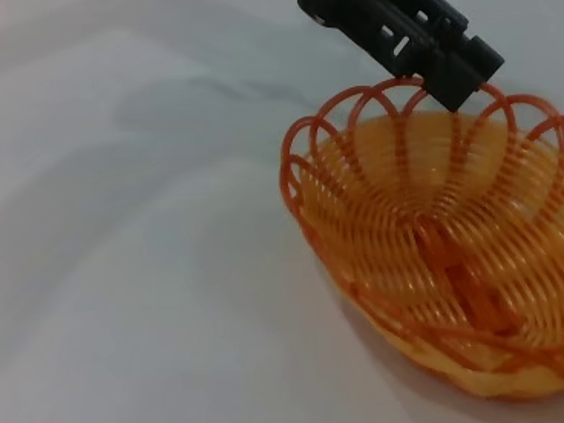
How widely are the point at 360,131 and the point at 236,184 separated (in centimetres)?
6.9

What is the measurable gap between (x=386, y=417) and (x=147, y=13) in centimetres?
38.8

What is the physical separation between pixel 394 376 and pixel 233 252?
10.1 centimetres

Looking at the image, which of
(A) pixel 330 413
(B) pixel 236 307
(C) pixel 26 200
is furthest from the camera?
(C) pixel 26 200

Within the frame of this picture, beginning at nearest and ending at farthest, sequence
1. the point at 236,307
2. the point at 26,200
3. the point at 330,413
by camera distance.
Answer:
1. the point at 330,413
2. the point at 236,307
3. the point at 26,200

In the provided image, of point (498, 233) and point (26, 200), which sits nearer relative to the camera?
point (498, 233)

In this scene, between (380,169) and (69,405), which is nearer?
(69,405)

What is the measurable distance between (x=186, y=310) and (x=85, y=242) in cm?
7.2

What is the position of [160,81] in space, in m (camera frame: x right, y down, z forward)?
(-0.071, -0.076, 0.541)

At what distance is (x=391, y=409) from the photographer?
1.059ft

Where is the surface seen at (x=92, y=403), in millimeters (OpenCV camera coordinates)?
(-69, 70, 339)

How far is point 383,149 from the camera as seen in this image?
41.7 cm

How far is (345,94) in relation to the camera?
1.360 ft

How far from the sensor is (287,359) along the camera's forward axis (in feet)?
1.140

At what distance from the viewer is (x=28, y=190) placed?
0.461 m

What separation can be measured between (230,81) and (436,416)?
0.271m

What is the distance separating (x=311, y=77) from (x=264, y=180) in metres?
0.104

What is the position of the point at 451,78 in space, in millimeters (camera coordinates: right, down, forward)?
(74, -58, 408)

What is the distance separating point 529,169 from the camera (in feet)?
1.287

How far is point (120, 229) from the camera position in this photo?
0.426 metres

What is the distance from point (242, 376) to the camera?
0.343 metres

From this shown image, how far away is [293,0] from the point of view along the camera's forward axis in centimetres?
61.6

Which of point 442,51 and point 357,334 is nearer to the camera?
point 357,334
